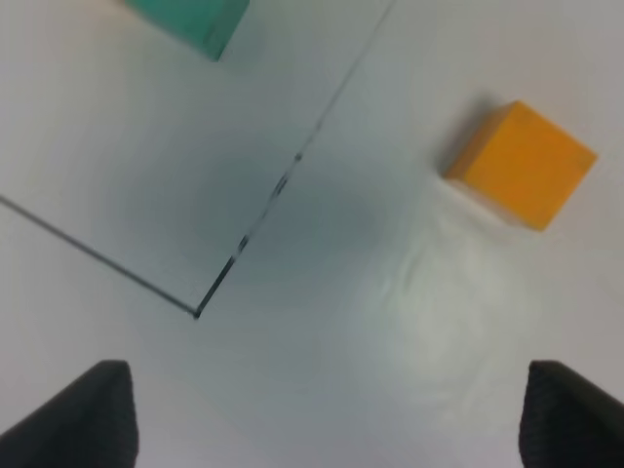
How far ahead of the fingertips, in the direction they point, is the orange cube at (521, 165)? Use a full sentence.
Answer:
The along-axis distance from the fingertips to the orange cube at (521, 165) works out to 13.8 cm.
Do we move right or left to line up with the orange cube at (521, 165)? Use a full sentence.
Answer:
To grasp the orange cube at (521, 165), the jaws have to slide right.
